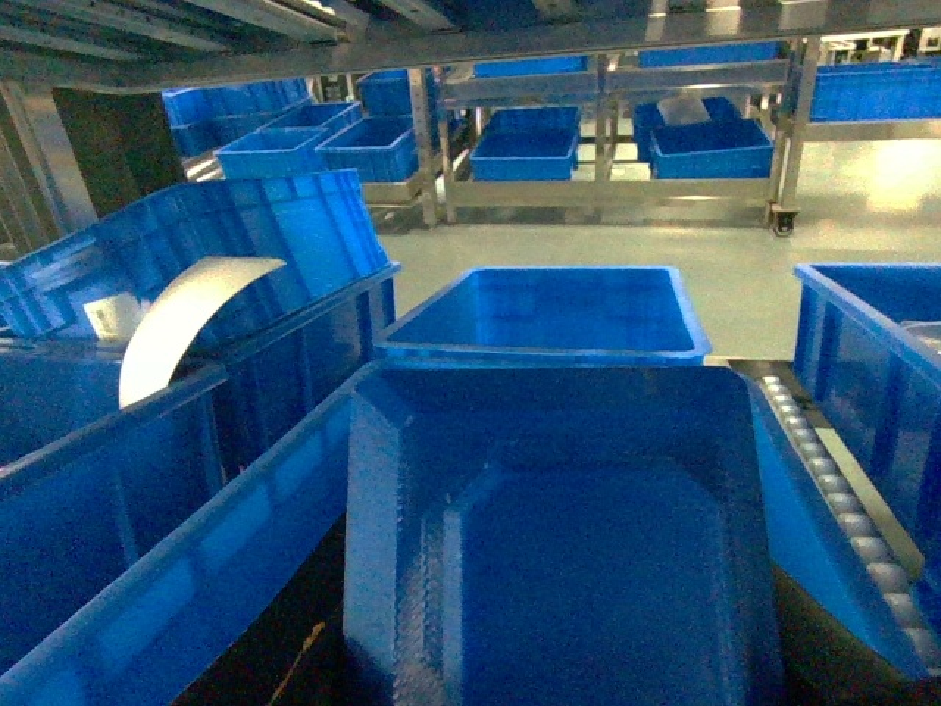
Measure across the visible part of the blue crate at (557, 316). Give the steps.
True size ≈ 32.2 cm
Endpoints: (406, 316), (694, 316)
Size in the image = 694 - 406 = 288 px
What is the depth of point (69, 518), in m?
0.403
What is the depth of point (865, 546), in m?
0.536
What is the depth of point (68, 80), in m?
0.816
